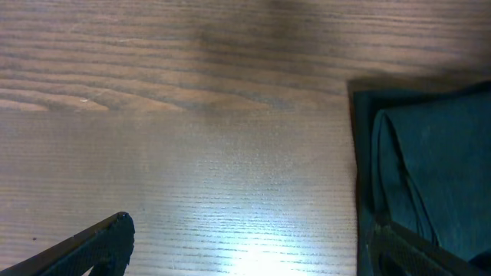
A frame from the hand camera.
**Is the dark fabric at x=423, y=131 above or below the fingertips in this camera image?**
above

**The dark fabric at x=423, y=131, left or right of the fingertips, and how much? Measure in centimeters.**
14.0 cm right

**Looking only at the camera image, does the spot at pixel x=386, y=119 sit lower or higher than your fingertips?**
higher

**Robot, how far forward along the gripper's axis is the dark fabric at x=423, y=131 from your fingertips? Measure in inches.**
around 4.3 in

